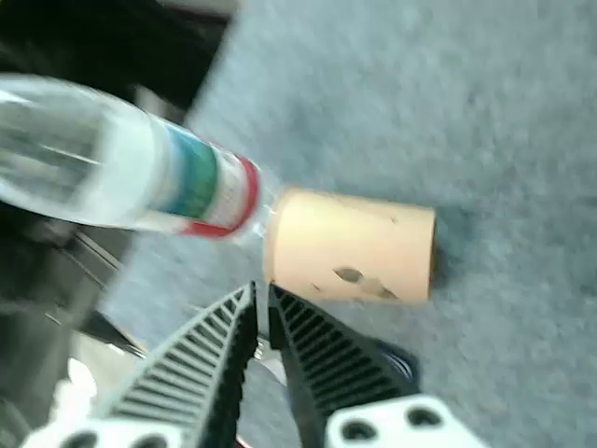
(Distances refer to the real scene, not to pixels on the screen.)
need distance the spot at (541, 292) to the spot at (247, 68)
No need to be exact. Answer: 250 mm
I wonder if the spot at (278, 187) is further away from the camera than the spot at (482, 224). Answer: yes
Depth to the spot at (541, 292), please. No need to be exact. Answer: 224 mm
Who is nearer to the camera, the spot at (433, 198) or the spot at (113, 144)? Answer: the spot at (113, 144)
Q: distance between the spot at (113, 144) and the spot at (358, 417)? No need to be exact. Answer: 167 mm
